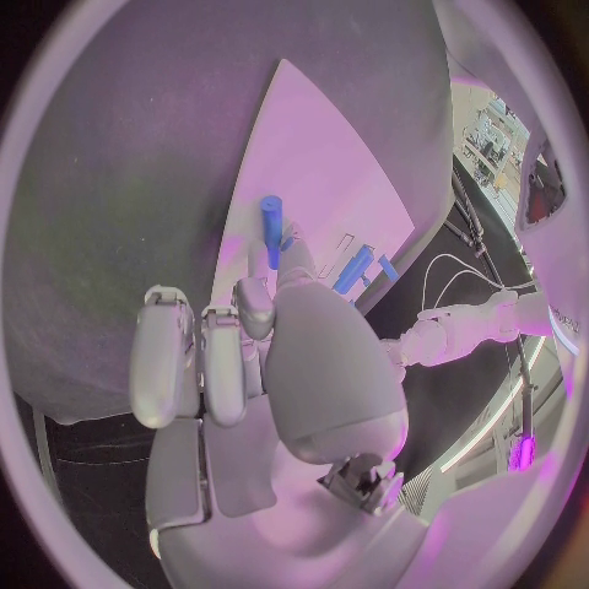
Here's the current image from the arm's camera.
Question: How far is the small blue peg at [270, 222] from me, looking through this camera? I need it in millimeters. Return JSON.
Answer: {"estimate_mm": 104}

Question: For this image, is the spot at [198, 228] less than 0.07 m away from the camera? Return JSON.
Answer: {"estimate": false}

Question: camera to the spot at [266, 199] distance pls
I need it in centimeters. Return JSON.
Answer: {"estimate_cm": 10.1}

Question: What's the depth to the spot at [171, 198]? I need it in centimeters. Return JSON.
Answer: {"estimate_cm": 7.3}

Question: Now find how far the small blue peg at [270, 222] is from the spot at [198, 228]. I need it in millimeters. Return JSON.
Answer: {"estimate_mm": 48}

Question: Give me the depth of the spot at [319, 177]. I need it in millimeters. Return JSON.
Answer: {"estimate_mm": 112}

